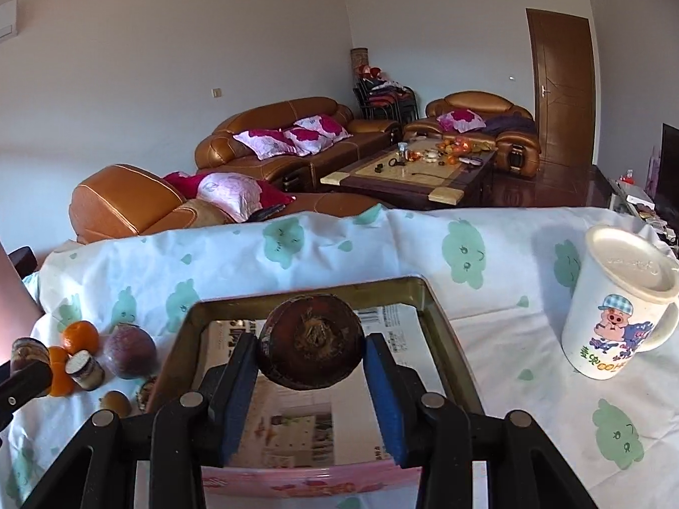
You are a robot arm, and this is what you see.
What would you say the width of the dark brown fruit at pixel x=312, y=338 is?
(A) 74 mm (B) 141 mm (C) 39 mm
C

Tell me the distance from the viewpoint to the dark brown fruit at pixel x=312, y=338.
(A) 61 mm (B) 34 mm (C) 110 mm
C

